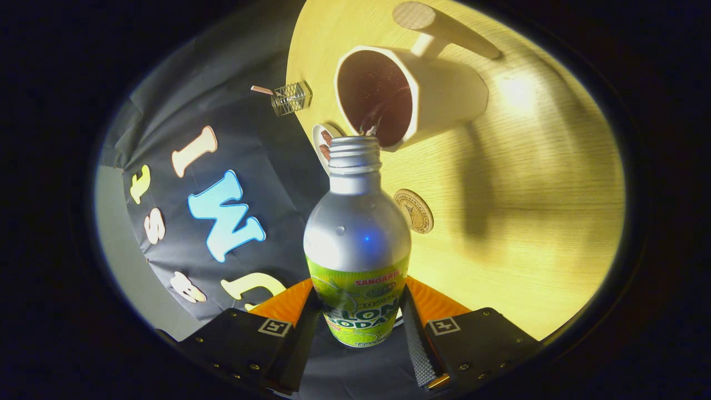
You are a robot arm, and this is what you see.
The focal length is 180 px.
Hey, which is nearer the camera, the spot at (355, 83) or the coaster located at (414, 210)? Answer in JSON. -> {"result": "spot at (355, 83)"}
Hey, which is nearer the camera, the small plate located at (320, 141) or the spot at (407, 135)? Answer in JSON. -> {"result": "spot at (407, 135)"}
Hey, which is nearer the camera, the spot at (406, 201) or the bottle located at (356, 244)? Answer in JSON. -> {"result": "bottle located at (356, 244)"}
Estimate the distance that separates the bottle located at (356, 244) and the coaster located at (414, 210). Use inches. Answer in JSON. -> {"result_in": 11.3}
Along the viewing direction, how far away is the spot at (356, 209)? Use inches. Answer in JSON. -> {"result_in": 3.5}
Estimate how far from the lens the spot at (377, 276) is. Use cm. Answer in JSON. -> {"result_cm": 8.7}
